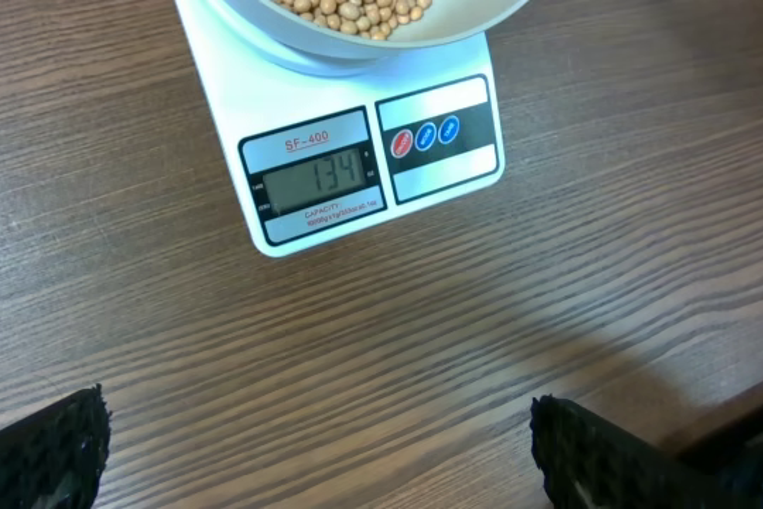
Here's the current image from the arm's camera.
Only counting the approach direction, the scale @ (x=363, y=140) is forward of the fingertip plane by seventeen centimetres.
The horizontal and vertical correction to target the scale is two centimetres to the right and two centimetres up.
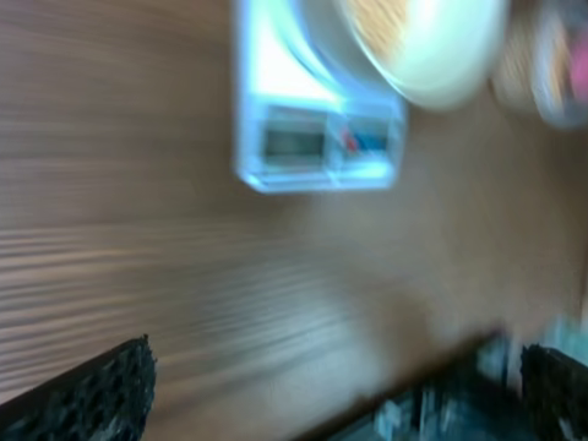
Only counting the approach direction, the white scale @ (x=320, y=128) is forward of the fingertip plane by twenty-three centimetres.
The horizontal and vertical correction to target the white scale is two centimetres to the left and zero centimetres up.
